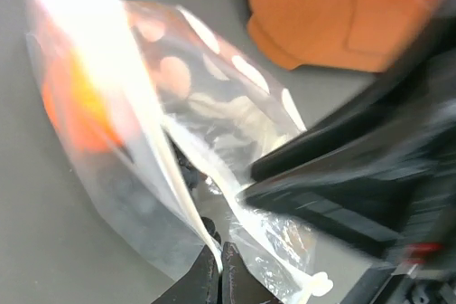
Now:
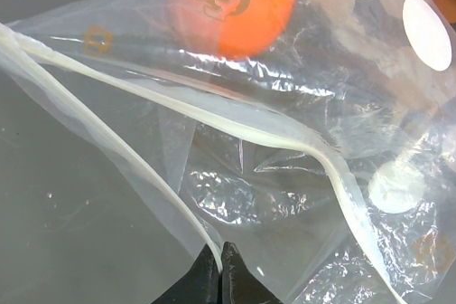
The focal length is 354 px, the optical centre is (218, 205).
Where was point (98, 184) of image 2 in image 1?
[0, 250]
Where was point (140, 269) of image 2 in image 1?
out of view
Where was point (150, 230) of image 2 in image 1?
[55, 282]
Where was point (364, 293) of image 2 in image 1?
hidden
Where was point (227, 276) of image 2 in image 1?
on the gripper
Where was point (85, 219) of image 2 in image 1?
out of view
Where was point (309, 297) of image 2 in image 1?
out of view
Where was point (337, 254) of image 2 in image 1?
hidden
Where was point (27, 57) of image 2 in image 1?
out of view
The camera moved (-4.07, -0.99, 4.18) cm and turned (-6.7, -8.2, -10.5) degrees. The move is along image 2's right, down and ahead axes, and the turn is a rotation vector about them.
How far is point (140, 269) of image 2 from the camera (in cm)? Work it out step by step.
Match in image 1: out of view, so can't triangulate
Estimated depth ≈ 22.3 cm
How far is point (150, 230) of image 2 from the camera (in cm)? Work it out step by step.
Match in image 1: (55, 282)
Lens distortion: small
Without the rotation = (55, 282) rotated by (6.7, 8.2, 10.5) degrees = (108, 212)
Parallax in x = 108 - 150 = -42 px
Pixels from centre = 108 - 218 = -110 px
Depth = (focal length * move right - pixels from centre * move ahead) / parallax = (354 * (-4.07) - (-110) * 4.18) / (-42) = (-1440.78 - (-459.8)) / (-42) = -980.98 / (-42) = 23.4 cm
